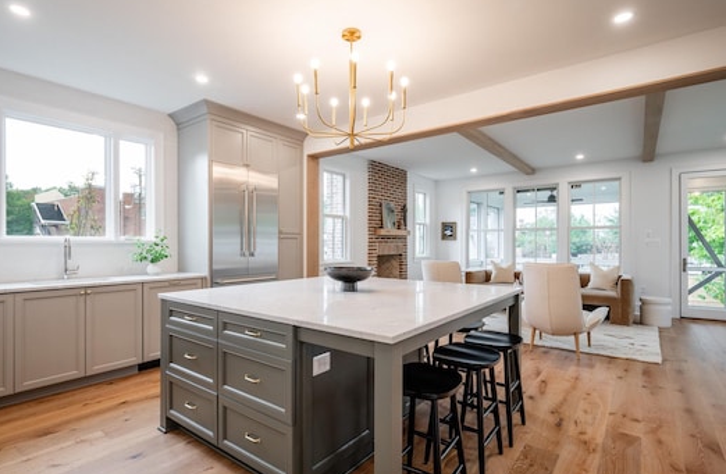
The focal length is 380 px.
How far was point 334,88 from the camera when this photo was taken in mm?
3726

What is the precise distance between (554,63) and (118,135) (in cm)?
418

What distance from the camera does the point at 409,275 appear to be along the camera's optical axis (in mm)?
8062

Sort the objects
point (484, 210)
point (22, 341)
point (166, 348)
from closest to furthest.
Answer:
point (166, 348)
point (22, 341)
point (484, 210)

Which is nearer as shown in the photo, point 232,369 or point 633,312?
point 232,369

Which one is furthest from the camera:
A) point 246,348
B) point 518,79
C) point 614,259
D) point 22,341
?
point 614,259

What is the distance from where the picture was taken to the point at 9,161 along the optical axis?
128 inches

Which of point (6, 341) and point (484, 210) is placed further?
point (484, 210)

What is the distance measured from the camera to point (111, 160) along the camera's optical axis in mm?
3890

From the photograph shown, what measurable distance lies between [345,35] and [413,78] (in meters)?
0.99

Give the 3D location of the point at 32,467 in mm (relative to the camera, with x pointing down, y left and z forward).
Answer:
(1254, 1795, 1963)

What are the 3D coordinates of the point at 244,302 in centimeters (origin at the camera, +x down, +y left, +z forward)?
(36, 66, 208)

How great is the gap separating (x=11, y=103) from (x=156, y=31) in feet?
5.51

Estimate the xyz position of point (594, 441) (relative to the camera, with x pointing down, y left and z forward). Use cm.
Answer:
(126, -142, 238)

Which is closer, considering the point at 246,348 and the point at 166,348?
the point at 246,348

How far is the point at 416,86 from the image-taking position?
12.1 ft

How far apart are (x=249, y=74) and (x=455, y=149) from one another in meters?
3.79

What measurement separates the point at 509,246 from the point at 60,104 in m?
7.72

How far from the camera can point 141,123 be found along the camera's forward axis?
4.08 meters

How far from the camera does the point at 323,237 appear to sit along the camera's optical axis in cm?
604

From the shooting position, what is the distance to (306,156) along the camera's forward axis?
203 inches

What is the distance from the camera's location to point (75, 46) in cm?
285

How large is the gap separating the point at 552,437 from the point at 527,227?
20.5ft
